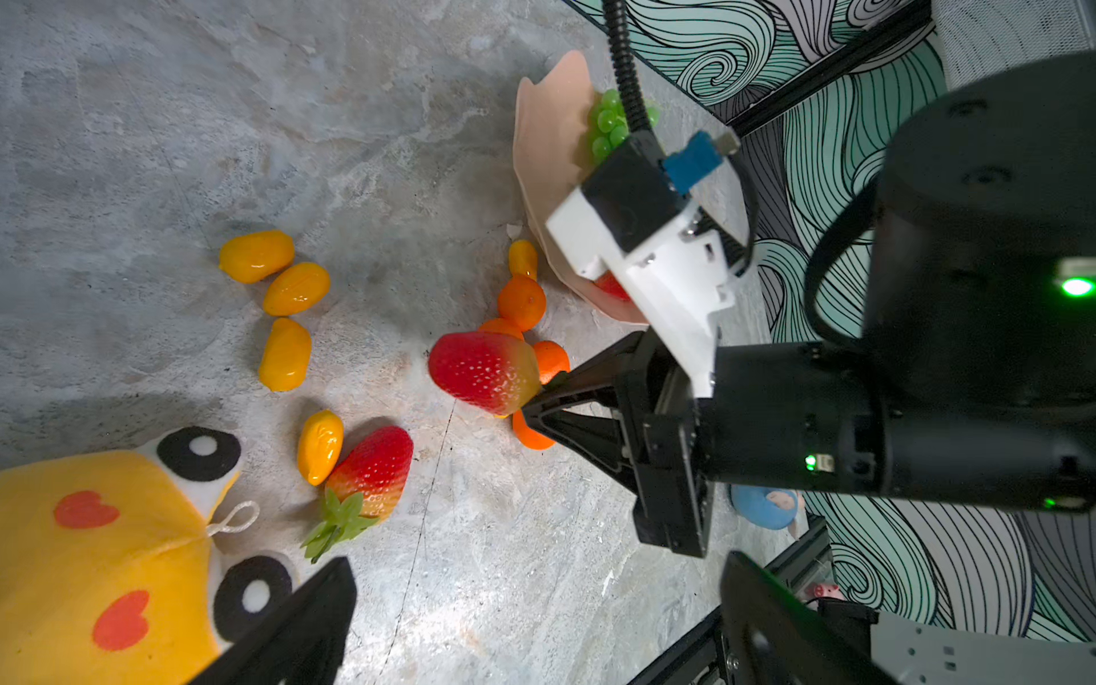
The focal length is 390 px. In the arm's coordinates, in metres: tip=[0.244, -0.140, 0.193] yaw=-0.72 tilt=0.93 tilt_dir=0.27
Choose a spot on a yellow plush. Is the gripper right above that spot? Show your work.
Yellow plush: at (112, 579)
Going straight down, the gripper lands at: (366, 515)
Gap right in the picture ≈ -0.089 m
Gap up in the picture ≈ -0.008 m
Picture right, in the arm's axes = (cos(yaw), sin(yaw)) = (cos(-0.72), sin(-0.72)) = (0.752, -0.659)
Picture up, in the arm's axes = (-sin(yaw), cos(yaw)) = (0.659, 0.752)
Move = gap right · picture right + gap up · picture up = -0.089 · (0.752, -0.659) + (-0.008) · (0.659, 0.752) = (-0.072, 0.053) m
New position = tip + move = (0.244, -0.140) + (-0.072, 0.053) = (0.172, -0.087) m
Length of the move = √((-0.072)² + 0.053²) = 0.089 m
Lined up (within 0.02 m)? 0.089 ≥ 0.02, so no
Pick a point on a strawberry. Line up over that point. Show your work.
Strawberry: at (363, 488)
Going straight down, the gripper lands at: (366, 515)
Gap right in the picture ≈ -0.004 m
Gap up in the picture ≈ 0.014 m
Picture right, in the arm's axes = (cos(yaw), sin(yaw)) = (cos(-0.72), sin(-0.72)) = (0.752, -0.659)
Picture up, in the arm's axes = (-sin(yaw), cos(yaw)) = (0.659, 0.752)
Move = gap right · picture right + gap up · picture up = -0.004 · (0.752, -0.659) + 0.014 · (0.659, 0.752) = (0.006, 0.013) m
New position = tip + move = (0.244, -0.140) + (0.006, 0.013) = (0.250, -0.127) m
Length of the move = √(0.006² + 0.013²) = 0.014 m
Lined up before moving (within 0.02 m)? 0.014 < 0.02, so yes
